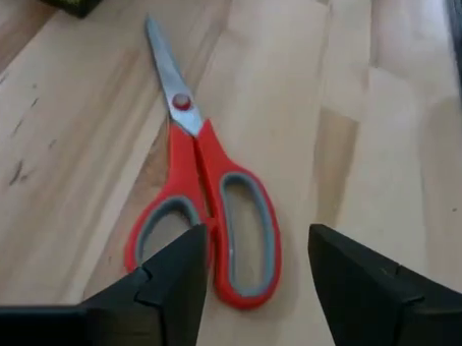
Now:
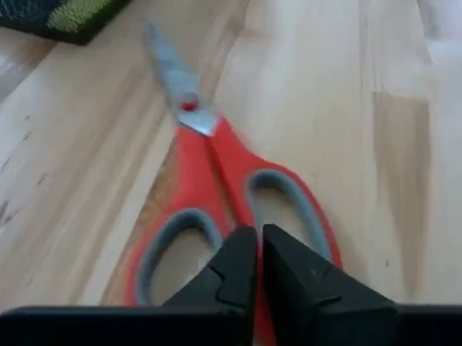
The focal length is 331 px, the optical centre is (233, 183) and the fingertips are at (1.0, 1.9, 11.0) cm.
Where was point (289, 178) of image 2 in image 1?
[253, 182]
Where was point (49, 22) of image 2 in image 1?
out of view
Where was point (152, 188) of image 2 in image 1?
[144, 164]
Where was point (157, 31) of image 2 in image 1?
[154, 24]
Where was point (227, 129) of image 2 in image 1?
[210, 132]
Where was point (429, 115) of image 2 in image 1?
[357, 134]
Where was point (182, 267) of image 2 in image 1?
[167, 238]
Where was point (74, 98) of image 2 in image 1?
[76, 71]
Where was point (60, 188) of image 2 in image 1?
[68, 154]
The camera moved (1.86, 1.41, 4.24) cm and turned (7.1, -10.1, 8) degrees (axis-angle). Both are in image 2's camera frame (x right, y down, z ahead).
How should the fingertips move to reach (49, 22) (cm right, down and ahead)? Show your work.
Match in image 1: out of view, so can't triangulate
Depth by eye ≈ 19.1 cm
Right of the camera ≈ -10.8 cm
Down from the camera ≈ -9.4 cm
From the fingertips = (right, down, depth) - fingertips = (-10.8, -9.4, 19.1) - (1.0, 1.9, 11.0) = (-11.8, -11.3, 8.1) cm
Between the fingers? no
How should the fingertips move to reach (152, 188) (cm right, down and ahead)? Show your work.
Match in image 1: (144, 164)
Lens distortion: small
Corrected for the turn = (144, 164) rotated by (-7.1, 10.1, -8) degrees = (205, 213)
Shift in x = 205 - 152 = 53 px
Pixels from centre = 205 - 233 = -28 px
Depth = (focal length × move right - pixels from centre × move ahead) / shift = (331 × 1.86 - (-28) × 4.24) / 53 = (615.66 - (-118.72)) / 53 = 734.38 / 53 = 13.9 cm
Right of the camera = (x - centre x) × depth / focal length = (152 - 233) × 13.9 / 331 = -3.4 cm
Down from the camera = (y - centre y) × depth / focal length = (188 - 183) × 13.9 / 331 = 0.2 cm
From the fingertips = (right, down, depth) - fingertips = (-3.4, 0.2, 13.9) - (1.0, 1.9, 11.0) = (-4.4, -1.7, 2.9) cm
Between the fingers? no
